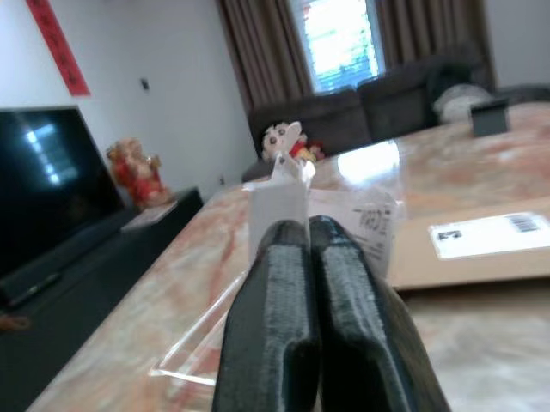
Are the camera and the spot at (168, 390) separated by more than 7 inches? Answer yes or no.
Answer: Yes
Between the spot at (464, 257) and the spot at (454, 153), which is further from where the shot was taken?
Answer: The spot at (454, 153)
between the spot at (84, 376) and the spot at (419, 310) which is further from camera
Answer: The spot at (84, 376)
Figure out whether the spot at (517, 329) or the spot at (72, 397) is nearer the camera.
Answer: The spot at (517, 329)
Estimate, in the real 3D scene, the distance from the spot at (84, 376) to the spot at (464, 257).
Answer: 15.4 inches
